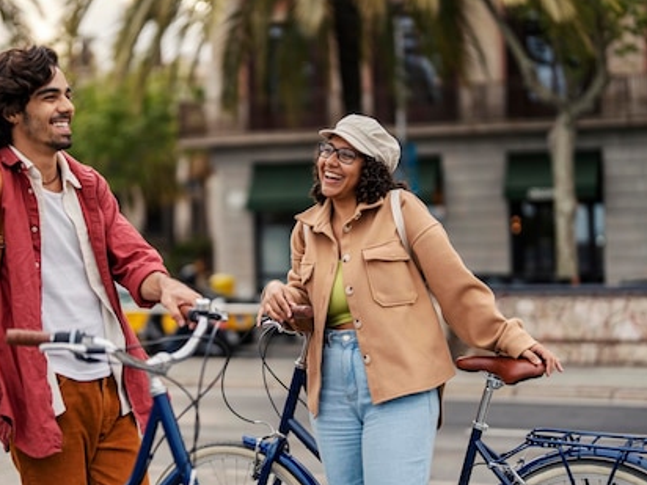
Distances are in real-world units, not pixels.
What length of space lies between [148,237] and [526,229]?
28.8m

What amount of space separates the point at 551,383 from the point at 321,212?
10.7m

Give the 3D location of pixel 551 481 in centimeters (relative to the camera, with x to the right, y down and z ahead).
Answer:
(70, 73, 454)

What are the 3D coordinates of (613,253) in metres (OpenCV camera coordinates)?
(6.81, 0.26, 34.93)

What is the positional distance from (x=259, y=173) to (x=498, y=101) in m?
6.46

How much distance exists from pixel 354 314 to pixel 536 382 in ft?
37.5

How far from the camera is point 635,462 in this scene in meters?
4.43

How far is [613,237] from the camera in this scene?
34.9 metres

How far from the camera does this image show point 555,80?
34.4 metres

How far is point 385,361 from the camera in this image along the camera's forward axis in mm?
4505

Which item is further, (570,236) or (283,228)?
(283,228)

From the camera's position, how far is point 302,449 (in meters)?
10.7

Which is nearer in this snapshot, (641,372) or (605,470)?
(605,470)

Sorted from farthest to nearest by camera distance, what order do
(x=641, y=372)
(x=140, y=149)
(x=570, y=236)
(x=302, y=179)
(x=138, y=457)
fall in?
(x=140, y=149) > (x=302, y=179) > (x=570, y=236) > (x=641, y=372) > (x=138, y=457)

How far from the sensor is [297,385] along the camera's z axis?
4.83 metres

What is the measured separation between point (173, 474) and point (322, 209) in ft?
3.83

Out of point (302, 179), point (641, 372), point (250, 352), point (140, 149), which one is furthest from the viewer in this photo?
point (140, 149)

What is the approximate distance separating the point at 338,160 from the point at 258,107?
32.9m

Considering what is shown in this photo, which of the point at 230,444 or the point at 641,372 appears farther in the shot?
the point at 641,372

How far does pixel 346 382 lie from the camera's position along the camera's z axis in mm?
4611

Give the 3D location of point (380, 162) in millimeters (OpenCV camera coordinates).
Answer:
(183, -256, 4733)

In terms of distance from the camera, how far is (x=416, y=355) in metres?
4.52

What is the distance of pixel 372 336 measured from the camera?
4527 millimetres
